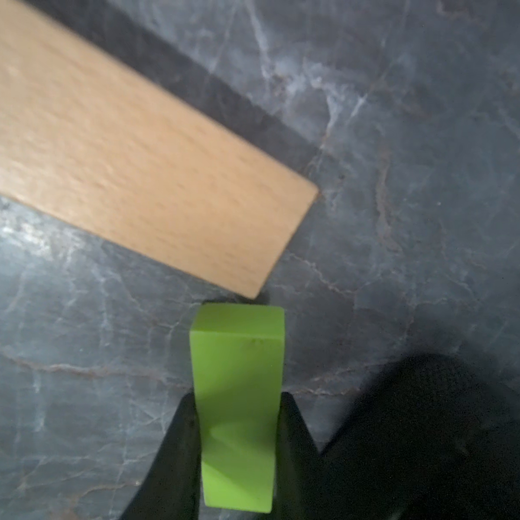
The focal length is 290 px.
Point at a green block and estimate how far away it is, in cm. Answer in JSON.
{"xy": [236, 334], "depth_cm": 7.6}
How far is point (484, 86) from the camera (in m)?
0.078
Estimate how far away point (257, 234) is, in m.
0.067
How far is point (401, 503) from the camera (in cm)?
8.6
